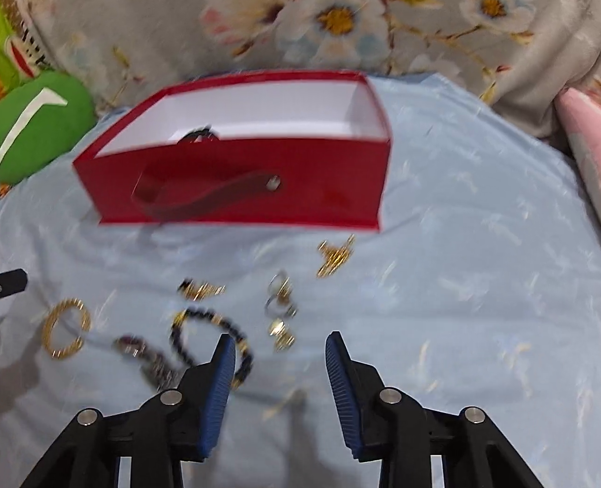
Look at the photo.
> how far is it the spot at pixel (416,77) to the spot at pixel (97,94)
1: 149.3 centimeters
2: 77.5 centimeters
2
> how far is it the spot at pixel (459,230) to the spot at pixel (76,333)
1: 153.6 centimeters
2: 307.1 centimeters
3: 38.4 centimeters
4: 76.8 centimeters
3
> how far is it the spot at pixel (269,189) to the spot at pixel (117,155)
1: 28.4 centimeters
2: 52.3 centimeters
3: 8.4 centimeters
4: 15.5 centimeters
4
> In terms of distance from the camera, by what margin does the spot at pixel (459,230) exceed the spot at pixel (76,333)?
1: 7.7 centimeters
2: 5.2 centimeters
1
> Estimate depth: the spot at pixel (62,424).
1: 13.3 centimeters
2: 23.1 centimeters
1
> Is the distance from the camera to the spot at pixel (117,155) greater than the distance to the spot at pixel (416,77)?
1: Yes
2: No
2
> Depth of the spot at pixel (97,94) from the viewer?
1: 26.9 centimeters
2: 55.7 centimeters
2
